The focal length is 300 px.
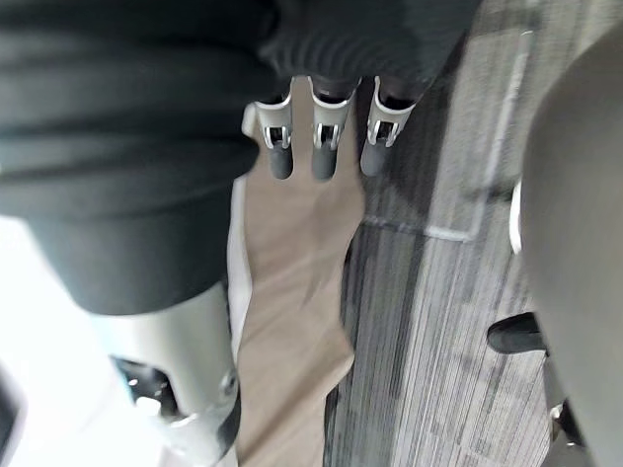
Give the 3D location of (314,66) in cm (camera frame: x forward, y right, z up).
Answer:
(6.4, 0.1, 3.5)

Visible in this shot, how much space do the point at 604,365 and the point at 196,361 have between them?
0.433 ft

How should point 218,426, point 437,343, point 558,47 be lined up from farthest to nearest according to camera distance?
point 437,343 → point 558,47 → point 218,426

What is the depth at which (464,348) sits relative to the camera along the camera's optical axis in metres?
0.734

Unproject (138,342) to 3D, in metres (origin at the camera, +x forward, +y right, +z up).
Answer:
(0.068, -0.040, -0.025)

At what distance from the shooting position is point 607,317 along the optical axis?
0.324ft

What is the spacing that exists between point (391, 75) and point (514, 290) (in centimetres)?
72.6

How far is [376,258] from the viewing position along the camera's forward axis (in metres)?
0.796

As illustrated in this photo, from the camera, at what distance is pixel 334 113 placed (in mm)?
134

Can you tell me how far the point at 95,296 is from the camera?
6.3cm

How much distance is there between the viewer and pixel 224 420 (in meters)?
0.103

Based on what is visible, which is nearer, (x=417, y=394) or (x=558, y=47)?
(x=558, y=47)

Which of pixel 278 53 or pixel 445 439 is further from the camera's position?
pixel 445 439

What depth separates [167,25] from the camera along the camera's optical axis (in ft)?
0.135

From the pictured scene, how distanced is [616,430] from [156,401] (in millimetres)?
145

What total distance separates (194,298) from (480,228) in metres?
0.696

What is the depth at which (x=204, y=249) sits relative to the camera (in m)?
0.071

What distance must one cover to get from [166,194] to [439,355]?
868mm

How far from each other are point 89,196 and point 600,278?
14.7cm

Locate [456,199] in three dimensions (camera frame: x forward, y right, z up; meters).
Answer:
(0.658, 0.314, 0.072)

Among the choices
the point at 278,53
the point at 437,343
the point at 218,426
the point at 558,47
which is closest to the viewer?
the point at 278,53

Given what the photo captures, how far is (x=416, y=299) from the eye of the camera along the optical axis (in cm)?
76.7

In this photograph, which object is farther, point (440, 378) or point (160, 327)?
point (440, 378)
